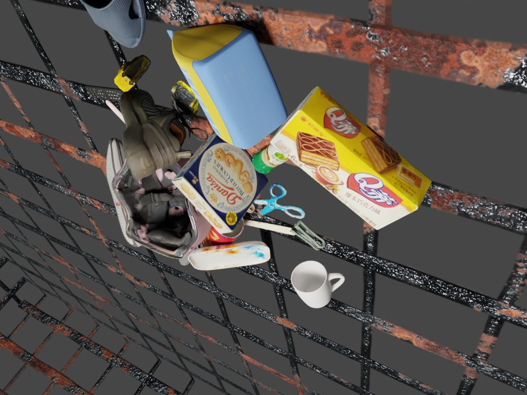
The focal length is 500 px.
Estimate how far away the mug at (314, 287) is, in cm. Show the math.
Opposite edges: (292, 270), (331, 298)
Real span ≈ 10.7 cm
Apparent span = √((331 − 292)² + (298 − 270)²) = 48 px
Depth = focal length × real span ÷ apparent span = 500 × 10.7 ÷ 48 = 111.5 cm
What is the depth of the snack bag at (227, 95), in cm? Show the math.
Opposite edges: (191, 27), (251, 147)
Real span ≈ 21.1 cm
Apparent span = √((251 − 191)² + (147 − 27)²) = 134 px
Depth = focal length × real span ÷ apparent span = 500 × 21.1 ÷ 134 = 78.7 cm
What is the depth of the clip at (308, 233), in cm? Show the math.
Opposite edges: (294, 224), (323, 248)
Real span ≈ 7.7 cm
Apparent span = √((323 − 294)² + (248 − 224)²) = 38 px
Depth = focal length × real span ÷ apparent span = 500 × 7.7 ÷ 38 = 101.3 cm
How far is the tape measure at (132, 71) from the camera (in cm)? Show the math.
Opposite edges: (144, 55), (118, 88)
Real span ≈ 7.6 cm
Apparent span = √((144 − 118)² + (88 − 55)²) = 42 px
Depth = focal length × real span ÷ apparent span = 500 × 7.6 ÷ 42 = 90.5 cm
